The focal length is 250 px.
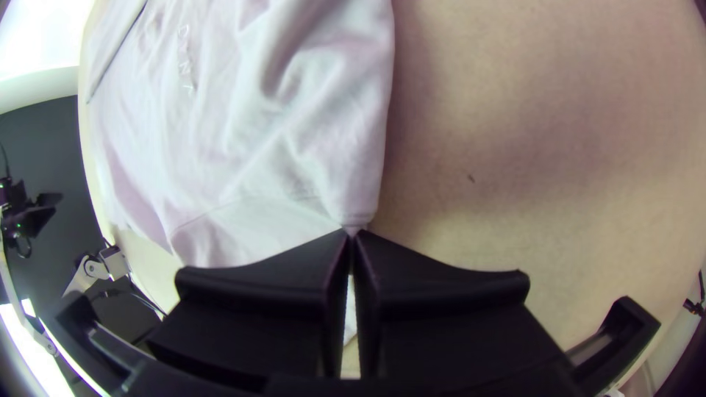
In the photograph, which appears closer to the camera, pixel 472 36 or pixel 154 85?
pixel 472 36

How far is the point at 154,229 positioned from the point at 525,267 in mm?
315

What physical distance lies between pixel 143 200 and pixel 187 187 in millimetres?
111

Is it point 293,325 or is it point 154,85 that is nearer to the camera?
point 293,325

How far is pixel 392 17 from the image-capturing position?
93 mm

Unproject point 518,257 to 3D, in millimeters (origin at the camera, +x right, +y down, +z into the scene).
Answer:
(82, 44, 99)

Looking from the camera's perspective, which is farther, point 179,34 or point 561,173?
point 179,34

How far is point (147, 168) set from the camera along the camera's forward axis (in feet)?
0.63

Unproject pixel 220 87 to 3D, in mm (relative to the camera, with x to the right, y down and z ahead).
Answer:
(-81, -50, 136)

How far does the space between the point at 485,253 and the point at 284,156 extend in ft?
0.36

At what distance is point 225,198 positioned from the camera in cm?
14.9

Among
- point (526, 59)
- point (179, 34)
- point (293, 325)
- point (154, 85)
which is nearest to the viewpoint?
point (293, 325)

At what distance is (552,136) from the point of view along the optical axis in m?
0.08

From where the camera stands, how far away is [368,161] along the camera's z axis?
0.344 feet

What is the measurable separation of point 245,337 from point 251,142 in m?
0.11

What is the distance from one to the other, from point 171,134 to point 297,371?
203 millimetres

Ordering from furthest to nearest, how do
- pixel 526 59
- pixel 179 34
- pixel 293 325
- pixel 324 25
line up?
1. pixel 179 34
2. pixel 324 25
3. pixel 526 59
4. pixel 293 325

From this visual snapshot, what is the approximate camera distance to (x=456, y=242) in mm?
109

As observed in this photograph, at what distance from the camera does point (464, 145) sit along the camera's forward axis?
0.10m

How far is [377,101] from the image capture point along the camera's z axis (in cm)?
9.9

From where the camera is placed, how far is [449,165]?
103mm

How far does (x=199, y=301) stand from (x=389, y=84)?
3.78 inches

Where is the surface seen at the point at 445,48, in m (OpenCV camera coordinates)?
(0.039, -0.049, 0.091)
